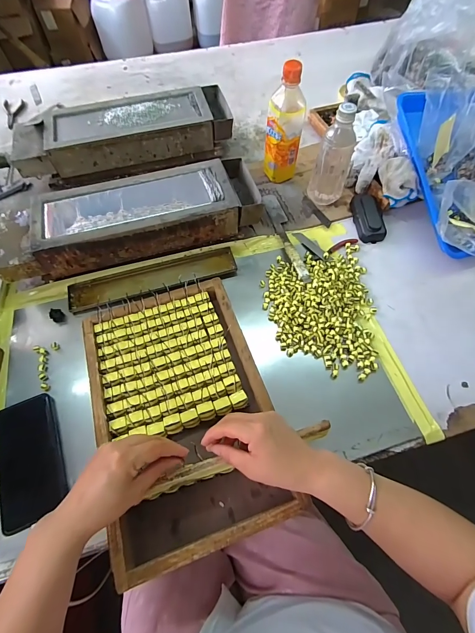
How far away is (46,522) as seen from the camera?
0.957ft

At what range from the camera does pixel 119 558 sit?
0.339 metres

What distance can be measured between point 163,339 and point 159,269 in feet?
0.509

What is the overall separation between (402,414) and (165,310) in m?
0.394

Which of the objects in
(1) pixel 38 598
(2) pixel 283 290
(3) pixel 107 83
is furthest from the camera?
(3) pixel 107 83

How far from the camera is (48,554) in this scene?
0.275 meters

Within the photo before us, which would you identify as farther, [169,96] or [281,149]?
[169,96]

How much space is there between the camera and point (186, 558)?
13.29 inches

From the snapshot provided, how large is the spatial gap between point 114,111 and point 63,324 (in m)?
0.461

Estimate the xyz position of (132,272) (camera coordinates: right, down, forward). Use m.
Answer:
(-0.194, -0.082, 0.568)

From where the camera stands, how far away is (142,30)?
6.600 ft

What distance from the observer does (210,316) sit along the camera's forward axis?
1.637ft

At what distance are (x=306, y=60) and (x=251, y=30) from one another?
45.8 centimetres

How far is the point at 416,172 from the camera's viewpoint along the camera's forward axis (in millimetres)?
568

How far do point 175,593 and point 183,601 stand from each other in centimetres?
1.3

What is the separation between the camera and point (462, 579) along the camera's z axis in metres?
0.271

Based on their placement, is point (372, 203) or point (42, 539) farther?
point (372, 203)

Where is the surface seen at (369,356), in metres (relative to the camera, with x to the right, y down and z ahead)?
(0.206, 0.063, 0.479)

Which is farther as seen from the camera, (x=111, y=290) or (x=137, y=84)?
(x=137, y=84)

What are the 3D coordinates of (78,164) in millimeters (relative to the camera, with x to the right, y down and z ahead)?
(-331, -317, 639)

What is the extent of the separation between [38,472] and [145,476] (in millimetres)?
189

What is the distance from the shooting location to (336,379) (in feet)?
1.550

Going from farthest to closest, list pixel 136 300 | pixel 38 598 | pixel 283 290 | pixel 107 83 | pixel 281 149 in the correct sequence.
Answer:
pixel 107 83 > pixel 281 149 > pixel 283 290 > pixel 136 300 > pixel 38 598
